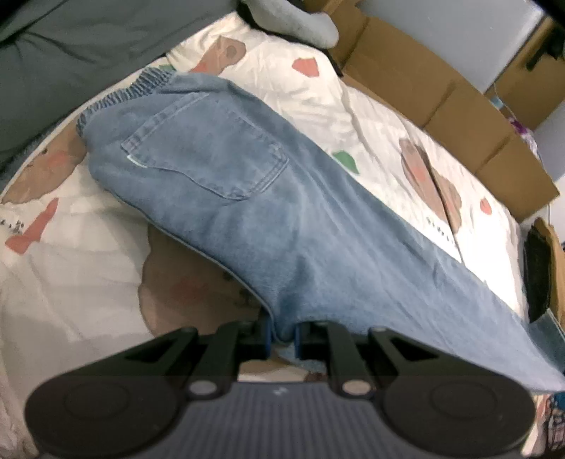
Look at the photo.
Depth of the surface at 395,93 from the viewer (centimetres)? Tell me briefly.
=> Approximately 60.9cm.
Between the surface at 441,103 and the surface at 430,124, what's the distance (centimetres)? Tell me briefly.
=> Roughly 7.5cm.
Say which is more distant from the camera: the surface at 447,120 or the surface at 283,91. Tell me briefly.
=> I think the surface at 447,120.
What is the distance between the camera and the surface at 441,103 (centimetres)? Tell me briefly.
=> Depth: 53.6cm.
Give me the depth of the surface at 114,327. (in centimetres) Tell me briefly.
=> Somewhere near 20.3cm.
How far does the camera sit from the surface at 430,124 (centimetres)? Tell me briefly.
=> 59.3cm or so.
